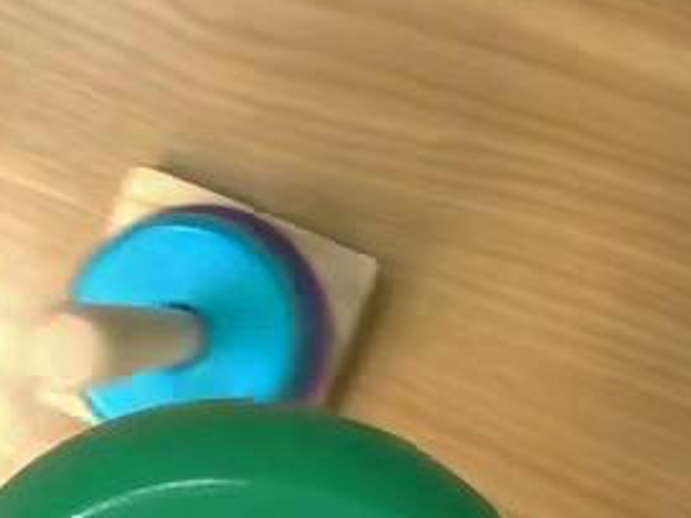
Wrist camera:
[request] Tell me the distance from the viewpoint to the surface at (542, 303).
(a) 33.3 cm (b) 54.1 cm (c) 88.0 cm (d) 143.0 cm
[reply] (a) 33.3 cm
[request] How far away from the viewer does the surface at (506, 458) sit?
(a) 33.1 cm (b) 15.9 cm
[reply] (a) 33.1 cm
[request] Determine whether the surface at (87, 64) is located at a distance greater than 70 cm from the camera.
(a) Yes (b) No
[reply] (b) No
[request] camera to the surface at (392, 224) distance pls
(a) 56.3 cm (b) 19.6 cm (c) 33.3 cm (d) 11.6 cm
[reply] (c) 33.3 cm
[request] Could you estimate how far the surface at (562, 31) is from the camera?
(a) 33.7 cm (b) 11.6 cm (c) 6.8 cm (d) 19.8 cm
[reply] (a) 33.7 cm
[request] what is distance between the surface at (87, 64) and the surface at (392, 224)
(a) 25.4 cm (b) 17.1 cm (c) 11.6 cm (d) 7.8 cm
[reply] (c) 11.6 cm
